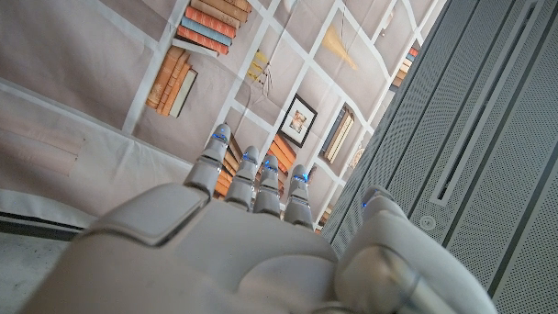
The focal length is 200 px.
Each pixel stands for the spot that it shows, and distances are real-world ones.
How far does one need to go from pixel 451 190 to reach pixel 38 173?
154.1 centimetres

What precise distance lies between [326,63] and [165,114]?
1.433 ft

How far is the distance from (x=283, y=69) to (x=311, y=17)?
0.464 feet

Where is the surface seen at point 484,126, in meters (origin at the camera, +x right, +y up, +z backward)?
(1.105, 0.151, -1.100)

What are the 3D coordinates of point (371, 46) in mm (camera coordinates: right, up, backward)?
(286, 315, -646)

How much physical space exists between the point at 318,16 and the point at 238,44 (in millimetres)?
230

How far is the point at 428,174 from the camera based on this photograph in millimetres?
1197

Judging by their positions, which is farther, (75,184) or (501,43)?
(501,43)

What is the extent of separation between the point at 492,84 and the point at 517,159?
0.449 meters

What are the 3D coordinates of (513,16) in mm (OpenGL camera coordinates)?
(1381, 758, -1231)

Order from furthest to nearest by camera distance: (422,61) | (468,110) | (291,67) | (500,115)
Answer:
(422,61) → (468,110) → (500,115) → (291,67)

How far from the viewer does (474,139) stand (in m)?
1.105

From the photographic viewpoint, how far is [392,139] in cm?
148.2

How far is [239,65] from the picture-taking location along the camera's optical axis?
1.616 feet

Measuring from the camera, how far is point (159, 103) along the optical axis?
438mm

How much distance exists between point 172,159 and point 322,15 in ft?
1.671

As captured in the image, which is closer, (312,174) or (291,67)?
(291,67)

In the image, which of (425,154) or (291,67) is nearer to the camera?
(291,67)

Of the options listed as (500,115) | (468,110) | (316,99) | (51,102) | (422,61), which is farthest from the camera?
(422,61)

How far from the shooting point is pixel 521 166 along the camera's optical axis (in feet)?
3.029

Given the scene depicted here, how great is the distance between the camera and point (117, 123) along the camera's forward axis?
0.414 meters

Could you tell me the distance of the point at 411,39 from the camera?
711mm

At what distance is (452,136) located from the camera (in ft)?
3.909
